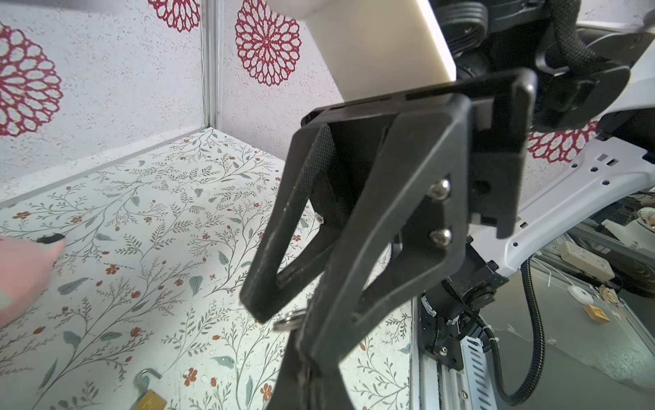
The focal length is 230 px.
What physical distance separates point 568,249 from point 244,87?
3.558ft

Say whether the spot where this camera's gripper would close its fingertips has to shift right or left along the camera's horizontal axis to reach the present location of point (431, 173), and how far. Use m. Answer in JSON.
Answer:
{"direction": "right", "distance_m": 0.039}

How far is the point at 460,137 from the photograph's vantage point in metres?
0.07

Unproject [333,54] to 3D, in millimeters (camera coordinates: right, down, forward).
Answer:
(11, -60, 98)

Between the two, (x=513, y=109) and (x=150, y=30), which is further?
(x=150, y=30)

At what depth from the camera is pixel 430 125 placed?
0.07 m

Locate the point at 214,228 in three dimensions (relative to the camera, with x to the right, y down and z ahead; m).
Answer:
(-0.190, 0.048, 0.464)

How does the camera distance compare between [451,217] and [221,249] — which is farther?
[221,249]

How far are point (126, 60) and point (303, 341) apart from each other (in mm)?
703

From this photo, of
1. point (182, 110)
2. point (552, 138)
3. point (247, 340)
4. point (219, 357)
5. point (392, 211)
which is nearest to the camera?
point (392, 211)

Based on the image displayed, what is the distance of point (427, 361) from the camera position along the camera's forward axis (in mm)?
367

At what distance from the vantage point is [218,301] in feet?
1.18

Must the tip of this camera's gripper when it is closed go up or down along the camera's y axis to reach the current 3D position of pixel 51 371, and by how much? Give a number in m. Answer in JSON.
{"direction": "down", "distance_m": 0.127}

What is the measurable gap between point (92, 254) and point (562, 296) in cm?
101.3

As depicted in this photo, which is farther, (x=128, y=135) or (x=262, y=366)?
(x=128, y=135)

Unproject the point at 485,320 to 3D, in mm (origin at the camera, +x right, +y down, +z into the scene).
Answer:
(349, 215, 447)

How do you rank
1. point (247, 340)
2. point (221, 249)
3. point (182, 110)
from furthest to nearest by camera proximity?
point (182, 110)
point (221, 249)
point (247, 340)

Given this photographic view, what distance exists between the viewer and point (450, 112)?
0.07 m

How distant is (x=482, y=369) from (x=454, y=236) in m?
0.45

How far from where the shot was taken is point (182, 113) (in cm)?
71.8

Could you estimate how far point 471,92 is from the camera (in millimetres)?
84

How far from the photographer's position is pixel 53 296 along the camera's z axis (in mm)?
310

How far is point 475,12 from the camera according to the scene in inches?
4.35

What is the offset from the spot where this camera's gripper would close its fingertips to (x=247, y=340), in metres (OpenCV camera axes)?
(-0.085, 0.133, 0.235)

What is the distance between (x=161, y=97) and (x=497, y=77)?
2.501ft

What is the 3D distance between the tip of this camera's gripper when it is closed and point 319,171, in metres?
0.07

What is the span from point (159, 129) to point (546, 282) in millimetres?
1126
